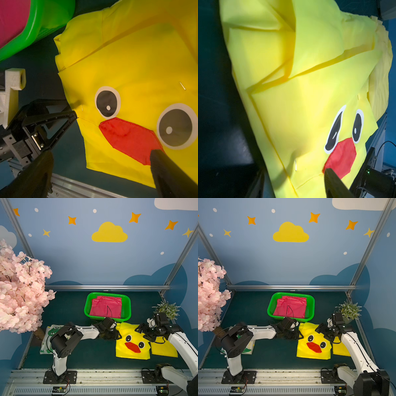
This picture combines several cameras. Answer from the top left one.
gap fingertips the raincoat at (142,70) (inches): 5
